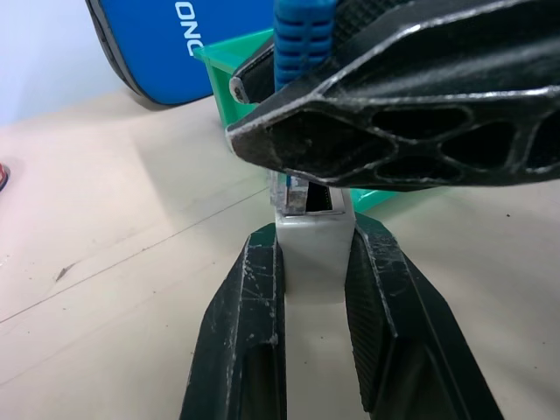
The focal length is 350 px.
Comparing the white coupler at (311, 254) with the spot at (243, 180), the object at greater depth is the spot at (243, 180).
Weighing the spot at (395, 157) against the spot at (117, 131) for camera distance, the nearer is the spot at (395, 157).
Between the spot at (498, 371) and the spot at (87, 348), the object deeper in the scene is the spot at (87, 348).
Along the depth axis, the spot at (129, 254) lies beyond the spot at (367, 285) by 114 mm.
The estimated distance from the spot at (87, 348) to the white coupler at (311, 254) is 108 mm.
